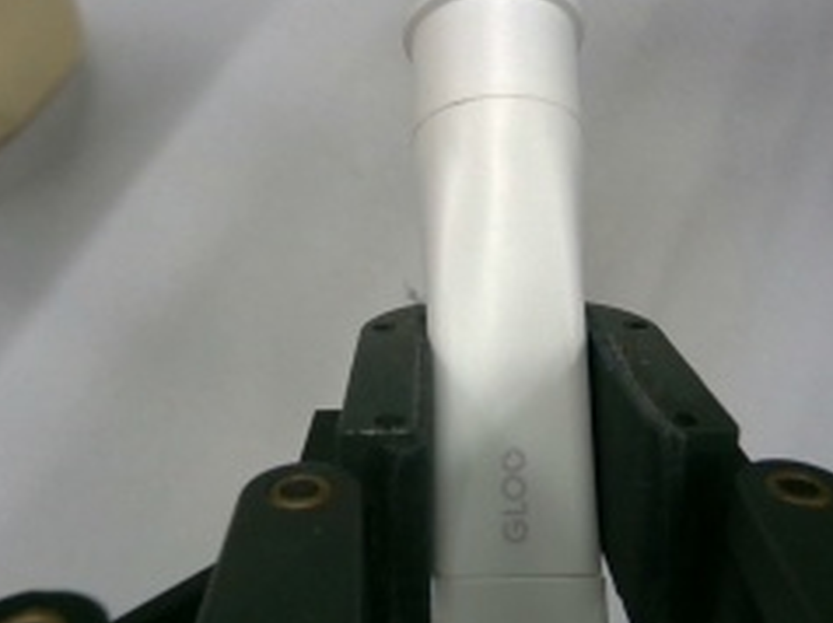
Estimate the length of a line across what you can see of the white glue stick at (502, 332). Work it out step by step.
Physical span: about 1.7 cm
Opposite edges: (428, 336), (581, 328)
Apparent span = sqrt((581 - 428)^2 + (336 - 328)^2) = 153 px
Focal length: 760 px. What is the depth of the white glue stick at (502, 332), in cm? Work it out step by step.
Depth = focal length * physical span / apparent span = 760 * 1.7 / 153 = 8.4 cm
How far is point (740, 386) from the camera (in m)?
0.217
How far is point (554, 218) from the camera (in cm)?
8.6
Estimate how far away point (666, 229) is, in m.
0.233
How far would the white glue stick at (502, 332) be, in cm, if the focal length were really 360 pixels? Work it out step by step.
Depth = focal length * physical span / apparent span = 360 * 1.7 / 153 = 4.0 cm
